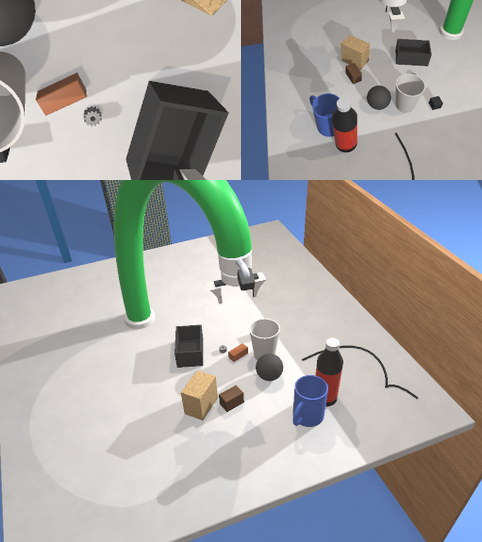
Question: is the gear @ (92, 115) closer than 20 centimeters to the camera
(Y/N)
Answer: N

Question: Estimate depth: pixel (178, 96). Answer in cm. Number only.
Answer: 36.2

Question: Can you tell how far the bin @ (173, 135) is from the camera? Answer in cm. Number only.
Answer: 41.8

